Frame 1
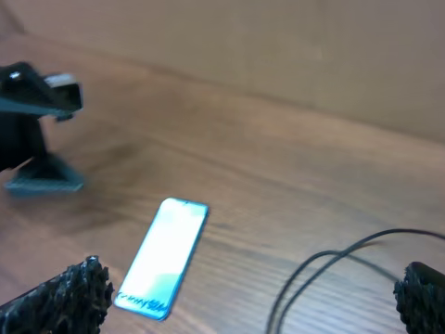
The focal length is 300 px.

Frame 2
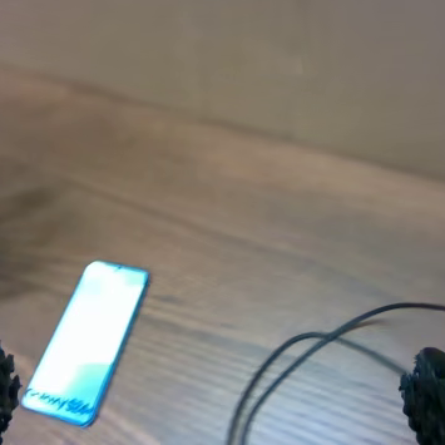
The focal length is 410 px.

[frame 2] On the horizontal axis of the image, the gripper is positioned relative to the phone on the right.
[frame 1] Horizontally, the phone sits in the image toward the left.
